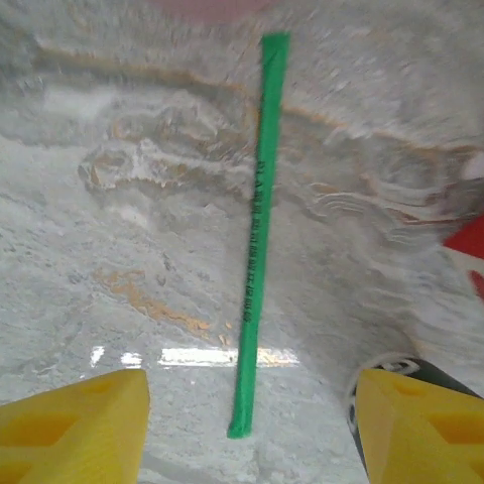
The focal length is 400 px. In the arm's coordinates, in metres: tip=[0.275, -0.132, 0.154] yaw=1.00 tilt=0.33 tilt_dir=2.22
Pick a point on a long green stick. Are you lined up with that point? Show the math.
Long green stick: pixel (274, 42)
Going straight down, the gripper lands at: (224, 272)
Offset right in the picture ≈ 0.027 m
Offset up in the picture ≈ 0.124 m
Picture right, in the arm's axes = (cos(yaw), sin(yaw)) = (cos(1.00), sin(1.00)) = (0.540, 0.841)
Picture up, in the arm's axes = (-sin(yaw), cos(yaw)) = (-0.841, 0.540)
Move = offset right * picture right + offset up * picture up = 0.027 * (0.540, 0.841) + 0.124 * (-0.841, 0.540) = (-0.090, 0.090) m
Goal = tip + move = (0.275, -0.132) + (-0.090, 0.090) = (0.185, -0.042) m
Length of the move = sqrt((-0.090)^2 + 0.090^2) = 0.127 m
Lined up (within 0.02 m)? 0.127 >= 0.02, so no
